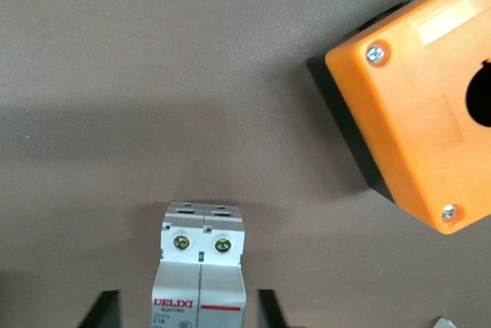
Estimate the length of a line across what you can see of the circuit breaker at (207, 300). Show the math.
Actual span ≈ 3.6 cm
Opposite edges: (151, 298), (245, 302)
Apparent span = √((245 - 151)² + (302 - 298)²) = 94 px
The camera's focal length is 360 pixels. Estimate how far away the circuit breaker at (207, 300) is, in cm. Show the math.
Distance from the camera = focal length · actual span / apparent span = 360 · 3.6 / 94 = 13.8 cm
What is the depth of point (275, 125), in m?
0.18
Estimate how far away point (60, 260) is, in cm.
20.3
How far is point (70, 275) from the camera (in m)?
0.20
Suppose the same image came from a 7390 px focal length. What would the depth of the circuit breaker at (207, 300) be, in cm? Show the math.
Distance from the camera = focal length · actual span / apparent span = 7390 · 3.6 / 94 = 283.0 cm
